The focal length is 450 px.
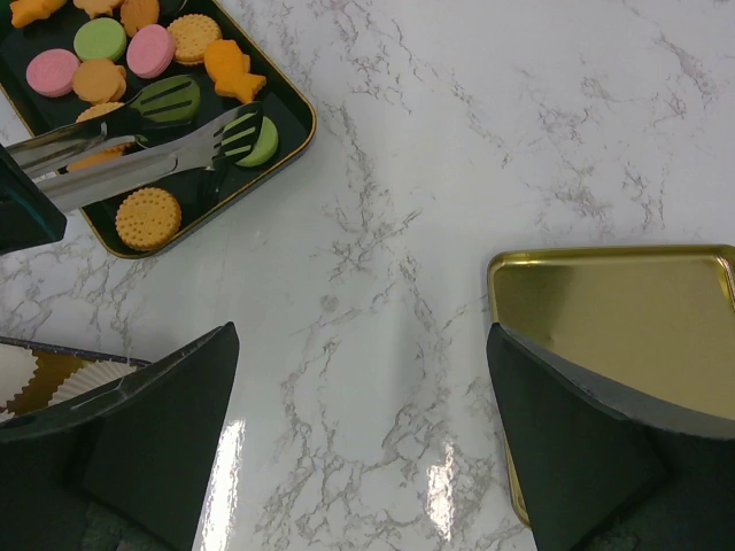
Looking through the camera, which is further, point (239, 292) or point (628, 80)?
point (628, 80)

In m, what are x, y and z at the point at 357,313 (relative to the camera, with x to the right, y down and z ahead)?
(-0.005, 0.026, 0.314)

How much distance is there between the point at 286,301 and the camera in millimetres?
319

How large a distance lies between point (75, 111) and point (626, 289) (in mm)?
452

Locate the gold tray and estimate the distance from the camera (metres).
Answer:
[620, 310], 0.305 metres

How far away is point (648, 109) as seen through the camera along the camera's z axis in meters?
0.35

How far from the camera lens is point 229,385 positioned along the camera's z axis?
0.14 meters

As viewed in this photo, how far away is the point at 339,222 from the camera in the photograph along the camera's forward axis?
335 millimetres

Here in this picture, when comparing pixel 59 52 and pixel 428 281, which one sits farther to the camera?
pixel 59 52

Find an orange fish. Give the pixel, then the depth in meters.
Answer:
[236,67], 0.357 meters

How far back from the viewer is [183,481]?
0.349 ft

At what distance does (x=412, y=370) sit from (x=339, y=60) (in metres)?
0.26

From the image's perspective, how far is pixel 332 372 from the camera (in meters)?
0.30

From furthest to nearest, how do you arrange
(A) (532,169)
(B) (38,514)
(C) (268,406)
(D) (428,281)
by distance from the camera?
(A) (532,169)
(D) (428,281)
(C) (268,406)
(B) (38,514)

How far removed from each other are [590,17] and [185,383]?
1.441ft

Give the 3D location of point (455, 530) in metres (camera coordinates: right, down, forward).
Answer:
(0.055, 0.156, 0.273)

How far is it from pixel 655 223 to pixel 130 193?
0.39 m

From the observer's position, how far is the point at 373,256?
32.6cm

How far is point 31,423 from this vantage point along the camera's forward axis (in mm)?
74
